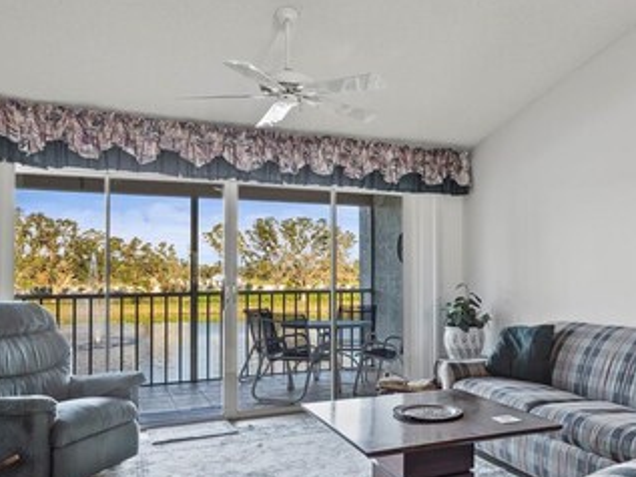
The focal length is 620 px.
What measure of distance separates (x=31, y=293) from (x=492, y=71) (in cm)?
372

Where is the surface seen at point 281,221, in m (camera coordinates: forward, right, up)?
(5.66, -0.29, 0.14)

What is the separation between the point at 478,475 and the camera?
3.42 metres

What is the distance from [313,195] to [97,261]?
5.95 ft

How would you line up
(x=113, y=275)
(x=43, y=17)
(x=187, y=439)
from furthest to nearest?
(x=113, y=275), (x=187, y=439), (x=43, y=17)

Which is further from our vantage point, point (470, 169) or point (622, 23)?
point (470, 169)

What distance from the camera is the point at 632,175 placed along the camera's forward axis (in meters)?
3.85

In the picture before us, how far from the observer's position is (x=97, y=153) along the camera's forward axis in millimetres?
4657

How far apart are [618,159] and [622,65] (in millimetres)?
613

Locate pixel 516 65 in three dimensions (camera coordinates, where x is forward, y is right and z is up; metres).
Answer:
(4.33, 1.40, 1.21)

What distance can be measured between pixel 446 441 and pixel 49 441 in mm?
2082

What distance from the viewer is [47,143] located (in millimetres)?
4571

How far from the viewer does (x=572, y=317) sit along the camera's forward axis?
171 inches

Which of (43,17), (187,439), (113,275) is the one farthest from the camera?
(113,275)

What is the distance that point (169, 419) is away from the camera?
502cm

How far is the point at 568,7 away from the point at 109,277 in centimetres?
376

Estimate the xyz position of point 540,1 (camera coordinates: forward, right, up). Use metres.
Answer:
(3.61, 1.31, 1.39)

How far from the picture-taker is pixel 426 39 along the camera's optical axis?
13.0ft

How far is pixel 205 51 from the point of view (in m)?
4.00

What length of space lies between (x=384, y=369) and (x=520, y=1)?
3458 millimetres

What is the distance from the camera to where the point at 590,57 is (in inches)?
166

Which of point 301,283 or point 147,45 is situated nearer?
point 147,45

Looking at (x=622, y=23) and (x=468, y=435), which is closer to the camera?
(x=468, y=435)
